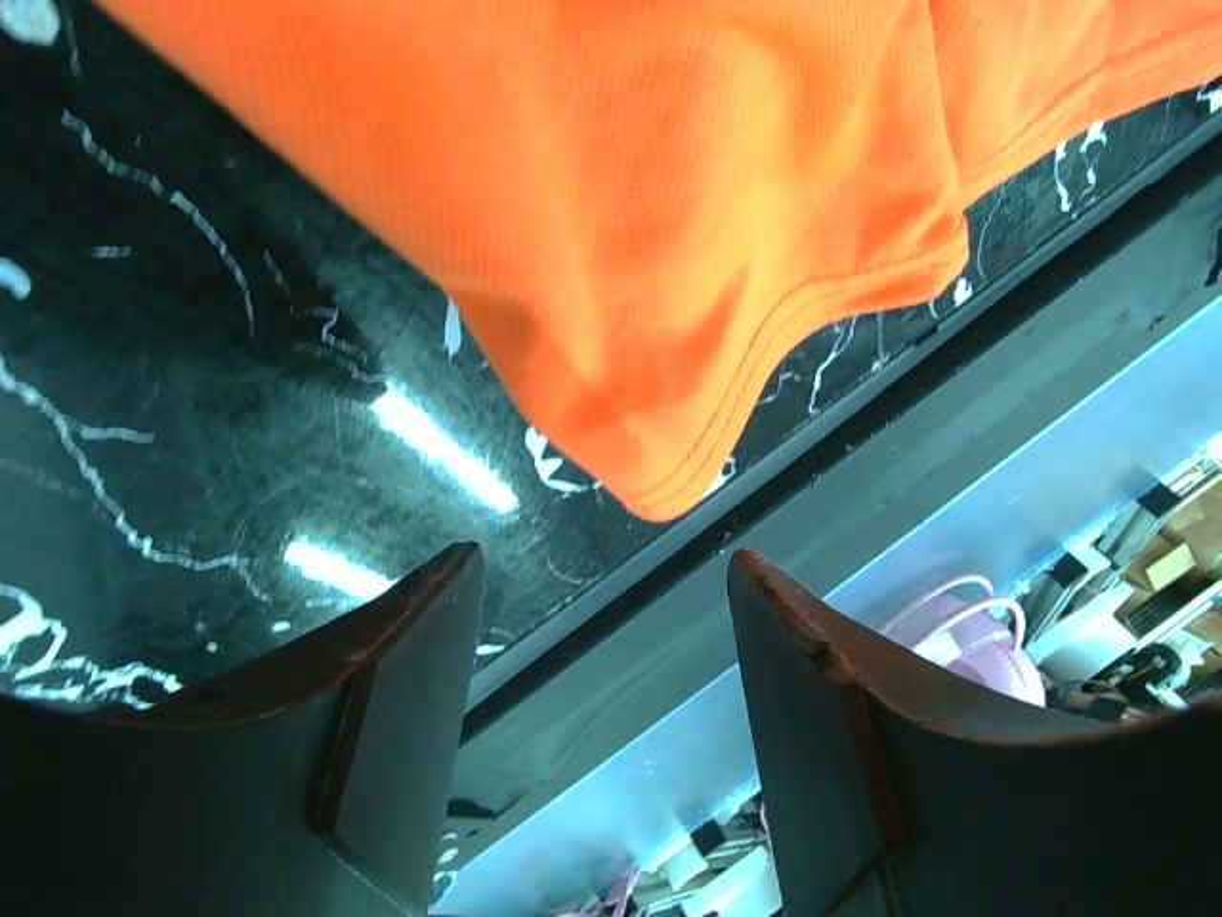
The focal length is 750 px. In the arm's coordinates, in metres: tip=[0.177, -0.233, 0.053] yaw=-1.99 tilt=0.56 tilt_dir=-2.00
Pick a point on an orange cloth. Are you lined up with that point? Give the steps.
Orange cloth: pixel (646, 190)
Where the gripper would land: (507, 426)
Error right in the image: about 0.026 m
Error up in the image: about 0.059 m
Image right, in the arm's axes = (cos(yaw), sin(yaw)) = (cos(-1.99), sin(-1.99)) = (-0.407, -0.913)
Image up, in the arm's axes = (-sin(yaw), cos(yaw)) = (0.913, -0.407)
Move = error right * image right + error up * image up = 0.026 * (-0.407, -0.913) + 0.059 * (0.913, -0.407) = (0.043, -0.048) m
Goal = tip + move = (0.177, -0.233) + (0.043, -0.048) = (0.220, -0.281) m
Distance to move = sqrt(0.043^2 + (-0.048)^2) = 0.064 m
Lined up (within 0.02 m)? 0.064 >= 0.02, so no
